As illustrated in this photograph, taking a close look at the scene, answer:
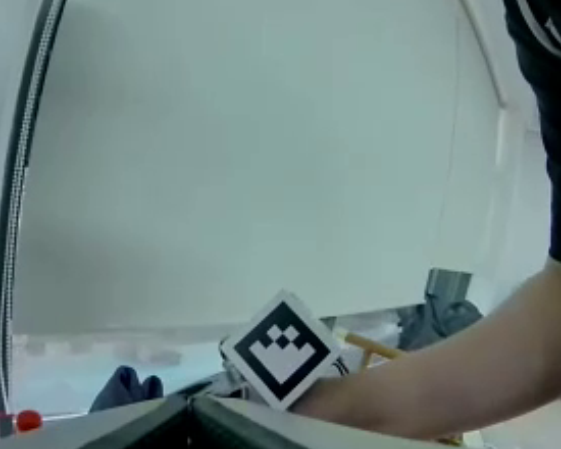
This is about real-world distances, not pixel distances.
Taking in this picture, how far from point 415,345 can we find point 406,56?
1.38 meters

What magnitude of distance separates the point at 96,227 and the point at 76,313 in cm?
14.7

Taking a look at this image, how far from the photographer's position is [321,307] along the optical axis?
0.89 m

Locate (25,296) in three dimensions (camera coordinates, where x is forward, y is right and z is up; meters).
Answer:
(0.337, -0.366, -0.105)

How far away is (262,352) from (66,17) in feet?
1.65

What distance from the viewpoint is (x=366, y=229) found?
1.00m

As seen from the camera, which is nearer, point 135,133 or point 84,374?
point 135,133

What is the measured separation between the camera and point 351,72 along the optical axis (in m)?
0.84

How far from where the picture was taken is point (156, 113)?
0.46 m

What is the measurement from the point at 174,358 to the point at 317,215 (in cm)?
73.8

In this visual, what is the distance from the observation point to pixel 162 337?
3.312 feet

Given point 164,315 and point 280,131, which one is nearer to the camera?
point 164,315

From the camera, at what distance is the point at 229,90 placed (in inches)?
21.87

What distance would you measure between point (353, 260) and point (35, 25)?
0.96 metres

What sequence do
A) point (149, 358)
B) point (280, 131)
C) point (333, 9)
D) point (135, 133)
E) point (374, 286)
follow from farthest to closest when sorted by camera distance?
point (374, 286)
point (149, 358)
point (333, 9)
point (280, 131)
point (135, 133)

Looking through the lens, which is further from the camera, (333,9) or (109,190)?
(333,9)

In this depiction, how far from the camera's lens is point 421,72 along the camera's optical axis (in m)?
1.22

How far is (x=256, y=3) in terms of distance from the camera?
1.890 ft

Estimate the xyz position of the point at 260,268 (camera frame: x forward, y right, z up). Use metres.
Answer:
(0.680, -0.043, -0.097)

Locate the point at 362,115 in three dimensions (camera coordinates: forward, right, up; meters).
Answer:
(0.902, 0.243, 0.313)

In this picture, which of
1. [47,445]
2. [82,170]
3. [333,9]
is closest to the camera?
[47,445]

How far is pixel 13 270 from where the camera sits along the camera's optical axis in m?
0.32

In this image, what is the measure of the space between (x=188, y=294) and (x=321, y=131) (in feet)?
1.65
